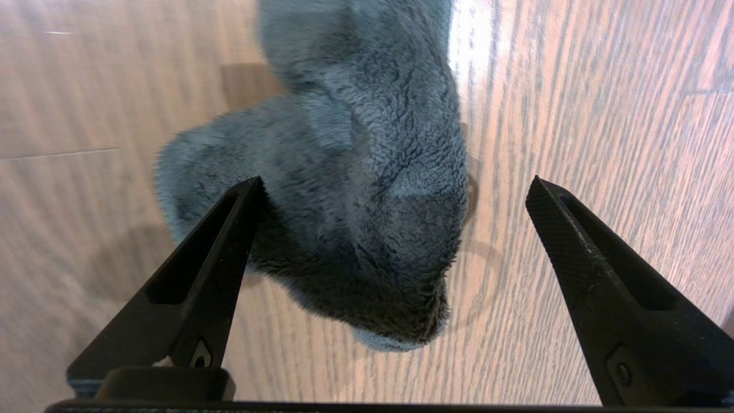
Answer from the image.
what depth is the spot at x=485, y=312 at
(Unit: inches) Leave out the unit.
9.0

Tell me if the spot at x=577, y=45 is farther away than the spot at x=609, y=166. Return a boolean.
false

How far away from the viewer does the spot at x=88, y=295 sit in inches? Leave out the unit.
7.1

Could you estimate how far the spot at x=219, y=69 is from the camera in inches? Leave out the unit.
5.7

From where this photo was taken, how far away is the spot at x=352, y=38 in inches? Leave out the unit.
5.3

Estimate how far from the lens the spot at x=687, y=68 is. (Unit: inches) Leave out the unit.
7.0

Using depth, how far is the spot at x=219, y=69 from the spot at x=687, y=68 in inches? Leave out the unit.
8.6

